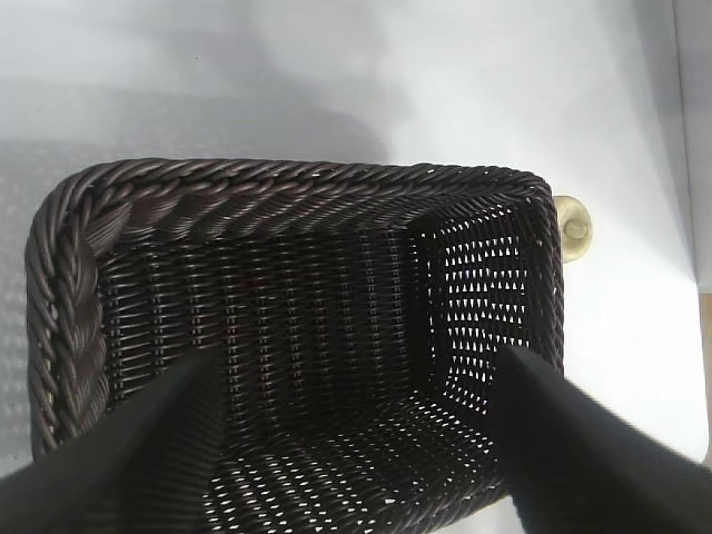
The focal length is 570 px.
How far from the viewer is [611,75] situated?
1.879ft

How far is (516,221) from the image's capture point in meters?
0.352

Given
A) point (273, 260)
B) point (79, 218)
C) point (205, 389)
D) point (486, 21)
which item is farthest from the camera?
point (486, 21)

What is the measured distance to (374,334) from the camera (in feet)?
1.281

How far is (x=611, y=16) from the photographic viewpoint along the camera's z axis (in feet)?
1.876

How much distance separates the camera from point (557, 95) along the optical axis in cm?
52.5

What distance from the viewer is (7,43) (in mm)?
280

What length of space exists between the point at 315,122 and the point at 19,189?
17.6 centimetres

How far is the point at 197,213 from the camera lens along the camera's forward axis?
0.865 feet

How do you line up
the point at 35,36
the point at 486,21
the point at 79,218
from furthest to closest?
the point at 486,21 → the point at 35,36 → the point at 79,218

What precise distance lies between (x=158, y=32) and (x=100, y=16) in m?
0.030

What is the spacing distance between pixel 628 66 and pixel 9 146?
21.92 inches

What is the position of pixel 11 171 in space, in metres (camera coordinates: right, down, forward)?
(-0.170, -0.039, 0.280)

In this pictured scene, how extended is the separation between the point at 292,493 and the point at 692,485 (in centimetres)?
26.1

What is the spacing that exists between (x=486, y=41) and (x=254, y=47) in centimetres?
21.1

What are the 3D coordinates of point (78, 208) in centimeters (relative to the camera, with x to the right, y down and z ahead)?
(-10.1, -1.5, 20.6)

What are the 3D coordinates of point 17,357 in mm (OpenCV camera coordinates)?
(-168, 51, 281)

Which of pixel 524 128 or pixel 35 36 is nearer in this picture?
pixel 35 36

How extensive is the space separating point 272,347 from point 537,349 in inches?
6.33

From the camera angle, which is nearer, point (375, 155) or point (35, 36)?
point (35, 36)

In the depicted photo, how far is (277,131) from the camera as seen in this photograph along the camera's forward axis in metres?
0.363

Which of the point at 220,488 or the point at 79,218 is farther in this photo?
the point at 220,488

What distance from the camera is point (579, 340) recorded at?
0.542m
